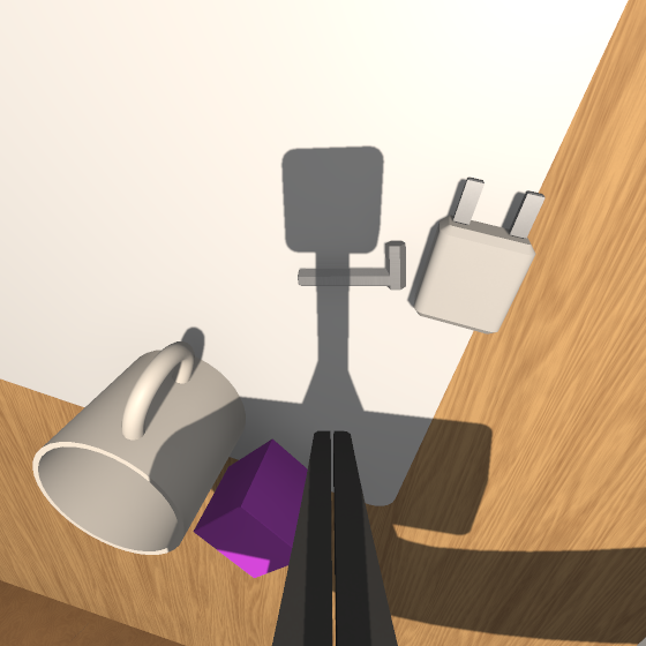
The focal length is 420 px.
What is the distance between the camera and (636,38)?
0.133m

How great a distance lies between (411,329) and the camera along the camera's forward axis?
20.5 cm

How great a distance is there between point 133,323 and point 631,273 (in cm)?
25.2

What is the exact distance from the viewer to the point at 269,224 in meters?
0.195

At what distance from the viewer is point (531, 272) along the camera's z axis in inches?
7.00

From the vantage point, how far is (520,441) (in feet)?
0.733

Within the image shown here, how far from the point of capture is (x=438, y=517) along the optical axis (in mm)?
269

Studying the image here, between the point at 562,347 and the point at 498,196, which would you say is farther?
the point at 562,347

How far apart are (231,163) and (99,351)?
159 mm

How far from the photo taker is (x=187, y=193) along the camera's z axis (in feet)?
0.648

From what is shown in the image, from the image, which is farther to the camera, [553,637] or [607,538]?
[553,637]

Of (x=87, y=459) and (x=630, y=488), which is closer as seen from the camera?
(x=630, y=488)

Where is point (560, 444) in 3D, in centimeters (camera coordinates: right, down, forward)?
(12.4, 6.4, 21.8)

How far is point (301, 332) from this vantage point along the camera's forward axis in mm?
222

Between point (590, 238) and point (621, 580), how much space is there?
0.750ft

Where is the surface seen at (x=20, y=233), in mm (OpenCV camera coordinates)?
(-171, -50, 235)

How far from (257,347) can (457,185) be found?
0.435 feet
